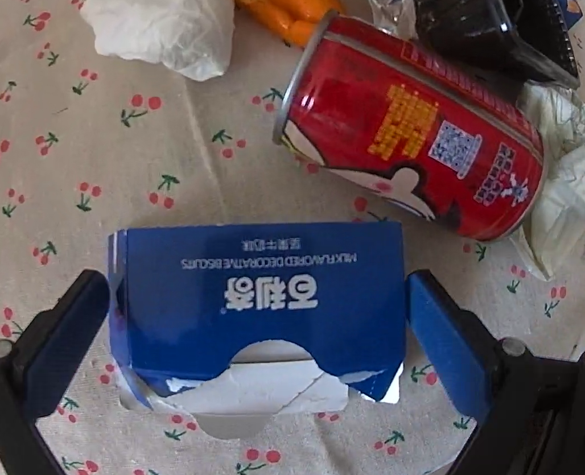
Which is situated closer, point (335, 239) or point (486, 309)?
point (335, 239)

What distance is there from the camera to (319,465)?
0.119 meters

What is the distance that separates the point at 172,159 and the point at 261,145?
0.034 m

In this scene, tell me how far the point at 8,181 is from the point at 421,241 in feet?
0.579

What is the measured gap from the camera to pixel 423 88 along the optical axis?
8.4 cm

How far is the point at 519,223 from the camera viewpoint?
0.097 metres

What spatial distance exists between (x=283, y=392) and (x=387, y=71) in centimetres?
10.6

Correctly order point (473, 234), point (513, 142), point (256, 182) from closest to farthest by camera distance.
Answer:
point (513, 142), point (473, 234), point (256, 182)

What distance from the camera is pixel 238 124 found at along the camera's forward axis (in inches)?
5.05

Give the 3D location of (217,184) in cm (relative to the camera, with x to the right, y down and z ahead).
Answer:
(-2.7, -1.9, 12.5)

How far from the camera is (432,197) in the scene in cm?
9.8

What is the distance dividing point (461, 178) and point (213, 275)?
7.7 cm

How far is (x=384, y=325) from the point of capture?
0.106 m

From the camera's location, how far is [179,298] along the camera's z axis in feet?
0.330

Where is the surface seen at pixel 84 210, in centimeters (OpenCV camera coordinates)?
(-8.0, -0.8, 11.9)

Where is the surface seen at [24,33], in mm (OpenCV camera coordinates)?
(-139, -101, 118)

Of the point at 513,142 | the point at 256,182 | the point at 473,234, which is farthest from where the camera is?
the point at 256,182

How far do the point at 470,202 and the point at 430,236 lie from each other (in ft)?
0.128

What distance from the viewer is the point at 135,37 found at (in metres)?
0.096

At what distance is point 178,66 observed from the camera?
4.18 inches

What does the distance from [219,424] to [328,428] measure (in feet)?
0.134

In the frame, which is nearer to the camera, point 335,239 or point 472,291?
point 335,239
